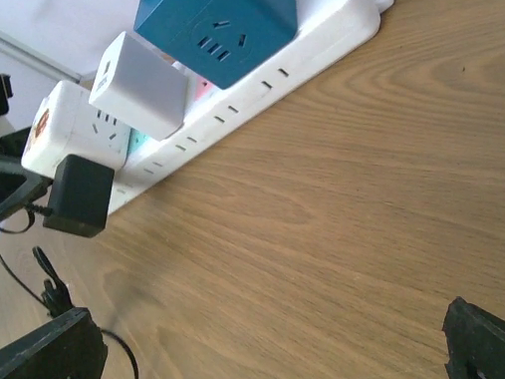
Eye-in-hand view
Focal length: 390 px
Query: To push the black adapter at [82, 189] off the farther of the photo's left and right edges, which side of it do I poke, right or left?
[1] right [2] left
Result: 2
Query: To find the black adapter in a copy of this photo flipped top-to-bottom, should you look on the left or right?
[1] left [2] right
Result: 1
